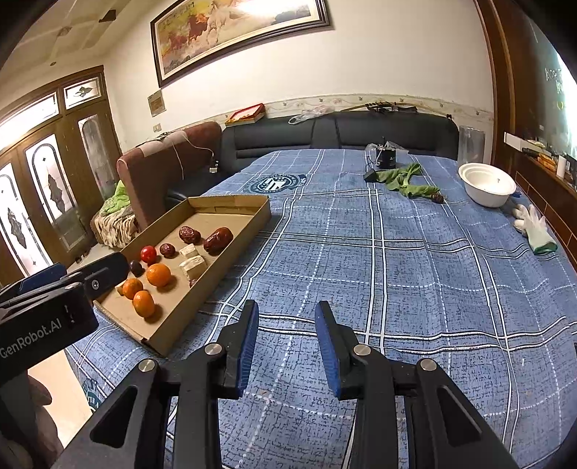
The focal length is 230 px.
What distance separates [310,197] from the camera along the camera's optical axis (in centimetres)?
44.6

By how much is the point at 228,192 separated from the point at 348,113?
118.2 centimetres

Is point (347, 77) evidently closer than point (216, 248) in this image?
No

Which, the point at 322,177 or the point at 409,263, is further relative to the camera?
the point at 322,177

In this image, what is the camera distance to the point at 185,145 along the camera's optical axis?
5.008ft

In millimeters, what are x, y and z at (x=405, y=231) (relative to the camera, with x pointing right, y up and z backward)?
(177, 7, -307)

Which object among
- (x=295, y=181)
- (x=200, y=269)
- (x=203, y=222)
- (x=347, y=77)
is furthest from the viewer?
(x=347, y=77)

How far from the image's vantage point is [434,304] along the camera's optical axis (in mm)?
193

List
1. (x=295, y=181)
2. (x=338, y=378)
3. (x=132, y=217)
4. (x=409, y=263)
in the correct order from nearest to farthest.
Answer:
(x=338, y=378)
(x=409, y=263)
(x=295, y=181)
(x=132, y=217)

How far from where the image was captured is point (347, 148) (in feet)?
4.302

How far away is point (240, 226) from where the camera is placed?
384 mm

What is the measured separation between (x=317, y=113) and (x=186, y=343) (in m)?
1.513

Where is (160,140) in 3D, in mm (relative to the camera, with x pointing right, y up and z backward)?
(-932, 705, -1358)

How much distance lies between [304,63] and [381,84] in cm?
57.7

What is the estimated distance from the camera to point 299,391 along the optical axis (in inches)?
5.82

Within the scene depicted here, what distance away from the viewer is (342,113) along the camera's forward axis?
1.321m

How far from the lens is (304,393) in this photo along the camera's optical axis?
146 millimetres

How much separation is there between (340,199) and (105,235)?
2557mm

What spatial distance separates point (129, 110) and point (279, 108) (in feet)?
7.547

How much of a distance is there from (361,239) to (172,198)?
1488 millimetres

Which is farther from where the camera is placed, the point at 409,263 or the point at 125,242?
the point at 125,242

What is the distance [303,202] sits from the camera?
43.3 centimetres

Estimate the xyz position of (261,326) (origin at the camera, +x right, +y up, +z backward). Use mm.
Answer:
(-27, -93, -211)
